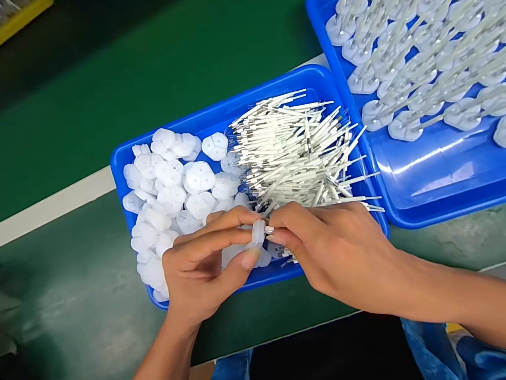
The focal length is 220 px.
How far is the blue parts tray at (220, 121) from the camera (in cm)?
29.5
